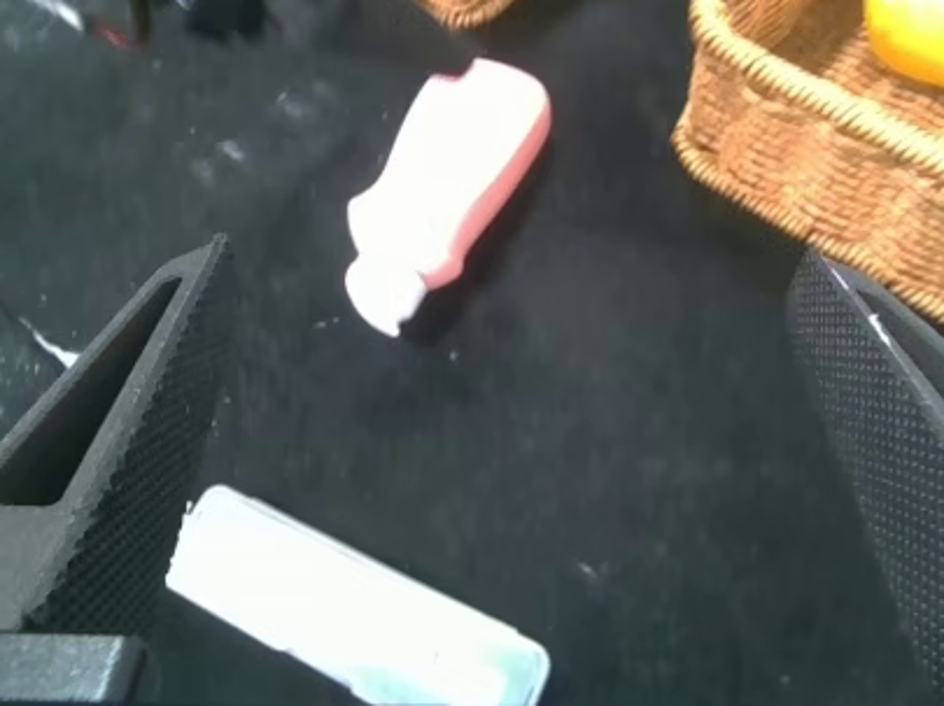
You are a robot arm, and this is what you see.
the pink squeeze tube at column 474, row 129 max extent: 11.5 centimetres
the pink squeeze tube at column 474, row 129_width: 4.5 centimetres
